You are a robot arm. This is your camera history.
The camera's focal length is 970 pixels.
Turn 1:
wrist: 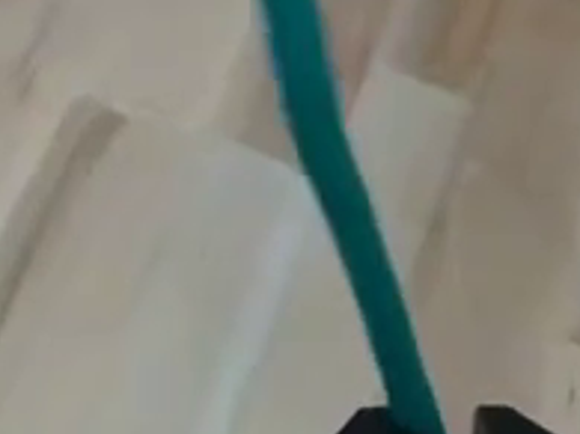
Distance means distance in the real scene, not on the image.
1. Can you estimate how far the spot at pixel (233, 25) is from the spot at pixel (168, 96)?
3.9 centimeters
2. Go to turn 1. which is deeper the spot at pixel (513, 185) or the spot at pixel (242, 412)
The spot at pixel (513, 185)
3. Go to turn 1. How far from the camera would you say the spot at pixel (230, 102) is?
33.4 centimeters
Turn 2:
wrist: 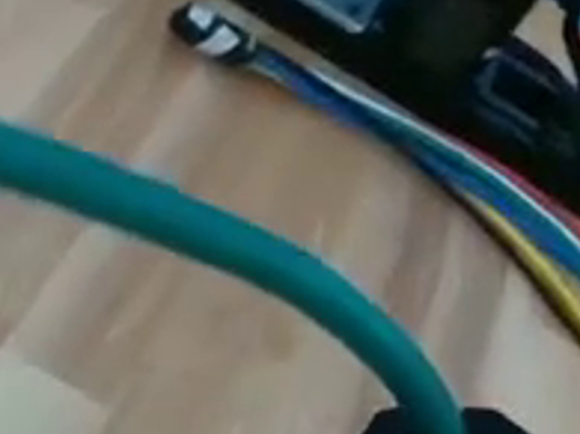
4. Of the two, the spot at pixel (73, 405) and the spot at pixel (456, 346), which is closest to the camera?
The spot at pixel (73, 405)
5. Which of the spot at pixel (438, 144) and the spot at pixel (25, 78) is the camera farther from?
The spot at pixel (438, 144)
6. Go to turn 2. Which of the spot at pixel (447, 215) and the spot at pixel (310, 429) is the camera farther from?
The spot at pixel (447, 215)
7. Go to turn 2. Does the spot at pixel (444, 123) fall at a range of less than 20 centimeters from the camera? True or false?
False
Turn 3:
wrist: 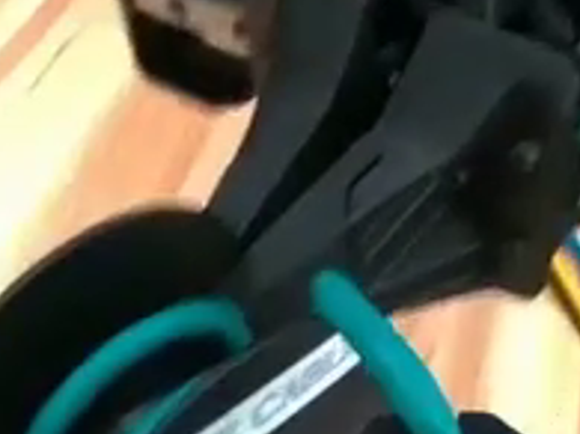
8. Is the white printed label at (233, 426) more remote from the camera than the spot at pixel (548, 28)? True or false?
False
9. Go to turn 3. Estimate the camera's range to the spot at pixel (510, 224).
18.3 centimeters
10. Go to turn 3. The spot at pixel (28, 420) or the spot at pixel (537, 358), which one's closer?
The spot at pixel (28, 420)
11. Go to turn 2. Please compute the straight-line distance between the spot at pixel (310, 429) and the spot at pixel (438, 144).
16.8 centimeters
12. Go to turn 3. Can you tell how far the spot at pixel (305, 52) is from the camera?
18.4 centimeters
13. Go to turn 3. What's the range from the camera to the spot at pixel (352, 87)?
18.3 centimeters
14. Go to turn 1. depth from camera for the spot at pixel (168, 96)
33.2 centimeters
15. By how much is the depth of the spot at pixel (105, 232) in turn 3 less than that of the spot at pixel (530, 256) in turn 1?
18.9 centimeters
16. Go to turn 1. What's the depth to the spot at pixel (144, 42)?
34.1 centimeters
